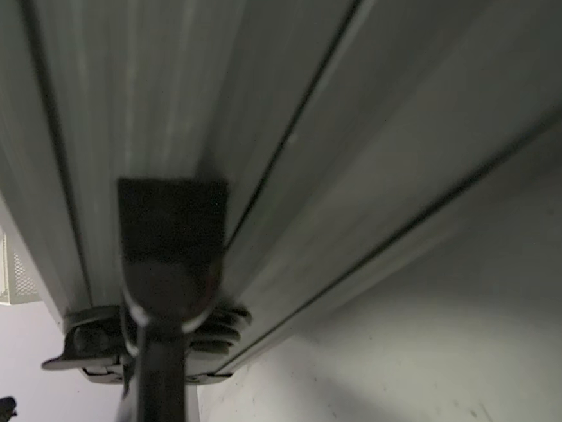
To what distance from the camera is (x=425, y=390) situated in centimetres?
15.5

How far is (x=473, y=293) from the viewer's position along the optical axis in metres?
0.136

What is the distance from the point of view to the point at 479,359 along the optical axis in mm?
136

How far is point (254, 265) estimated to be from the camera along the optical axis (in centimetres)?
10.8

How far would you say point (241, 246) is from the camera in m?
0.098

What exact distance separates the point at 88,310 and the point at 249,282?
0.050 meters

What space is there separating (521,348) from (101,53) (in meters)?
0.117

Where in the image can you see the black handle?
(157, 378)

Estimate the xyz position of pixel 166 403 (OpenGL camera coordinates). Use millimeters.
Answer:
(-19, -31, -71)

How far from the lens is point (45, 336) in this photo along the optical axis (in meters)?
0.504

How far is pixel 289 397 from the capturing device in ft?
0.828

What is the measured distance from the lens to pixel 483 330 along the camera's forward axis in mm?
134

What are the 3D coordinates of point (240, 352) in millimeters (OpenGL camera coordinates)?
(-17, -53, -177)
